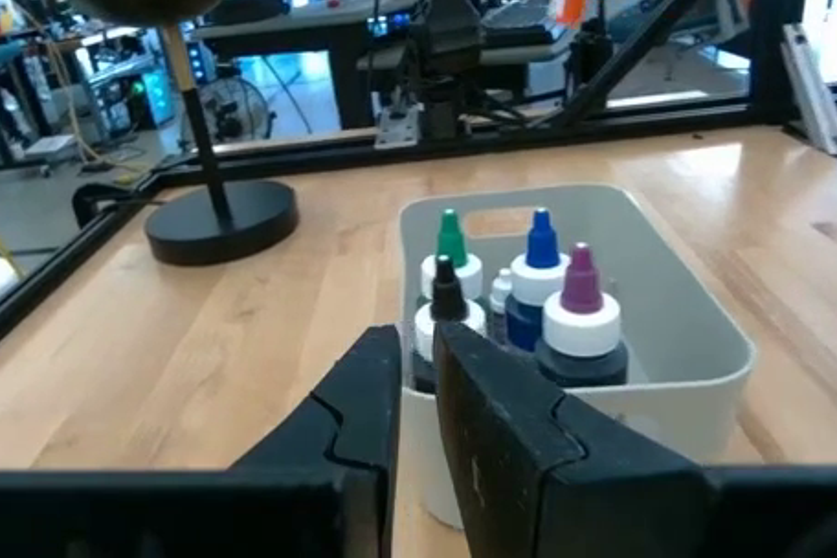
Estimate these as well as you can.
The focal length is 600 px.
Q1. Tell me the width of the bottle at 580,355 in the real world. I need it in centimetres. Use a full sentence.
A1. Measured across, the bottle at 580,355 comes to 2.7 cm.

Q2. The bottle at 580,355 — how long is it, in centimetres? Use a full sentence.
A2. In the real world, the longest dimension of the bottle at 580,355 is about 5.4 cm.

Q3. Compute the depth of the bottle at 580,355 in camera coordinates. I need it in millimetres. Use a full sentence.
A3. The bottle at 580,355 appears at a camera distance of 225 mm.

